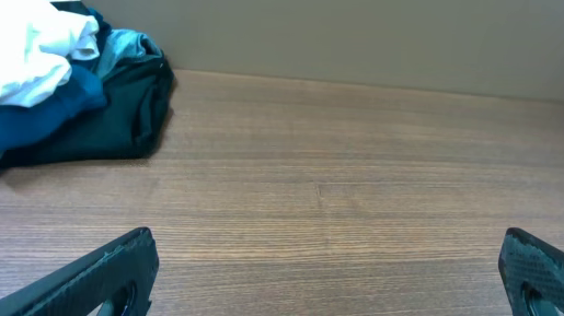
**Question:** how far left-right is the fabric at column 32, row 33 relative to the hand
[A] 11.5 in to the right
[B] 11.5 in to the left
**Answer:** B

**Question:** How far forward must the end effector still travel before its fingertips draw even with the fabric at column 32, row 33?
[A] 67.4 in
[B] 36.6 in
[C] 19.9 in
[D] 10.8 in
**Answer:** D

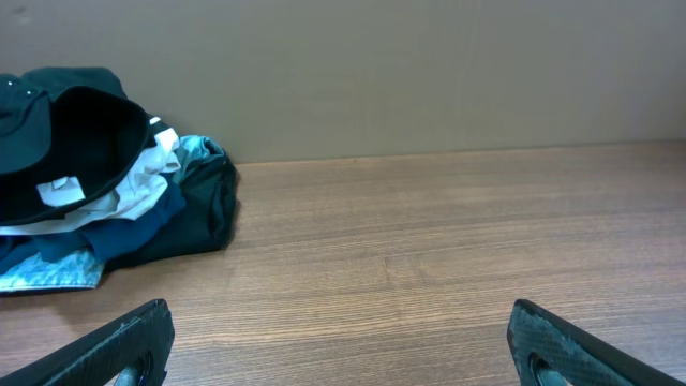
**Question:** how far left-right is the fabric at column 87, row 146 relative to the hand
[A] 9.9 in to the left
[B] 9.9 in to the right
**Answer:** A

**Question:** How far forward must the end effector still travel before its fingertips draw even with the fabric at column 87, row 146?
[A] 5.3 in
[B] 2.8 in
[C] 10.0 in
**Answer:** C

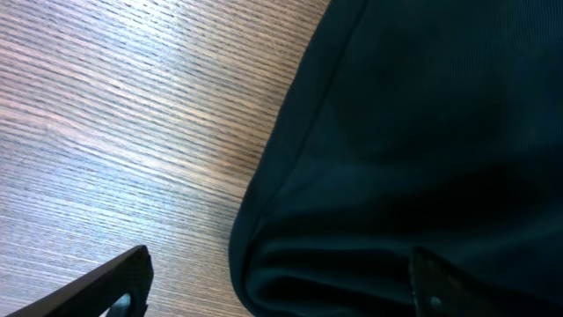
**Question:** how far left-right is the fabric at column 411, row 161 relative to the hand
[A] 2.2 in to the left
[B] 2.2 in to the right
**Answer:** B

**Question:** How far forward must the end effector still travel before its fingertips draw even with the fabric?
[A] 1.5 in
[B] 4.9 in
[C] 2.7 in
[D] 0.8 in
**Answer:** A

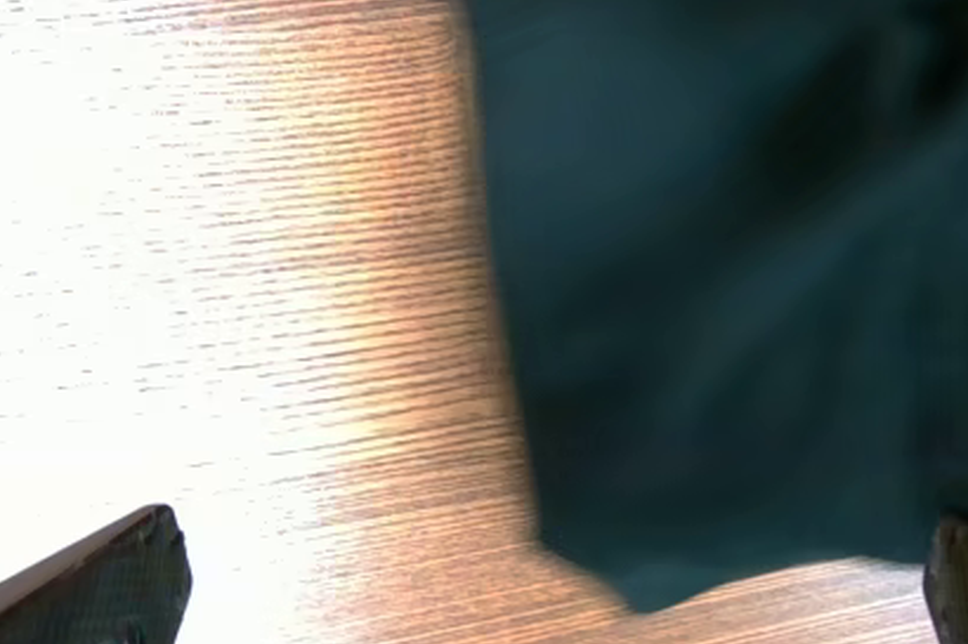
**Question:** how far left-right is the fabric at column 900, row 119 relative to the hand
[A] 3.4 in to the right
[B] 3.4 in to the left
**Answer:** A

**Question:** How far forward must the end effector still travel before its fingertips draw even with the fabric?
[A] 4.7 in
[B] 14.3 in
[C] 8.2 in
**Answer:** A

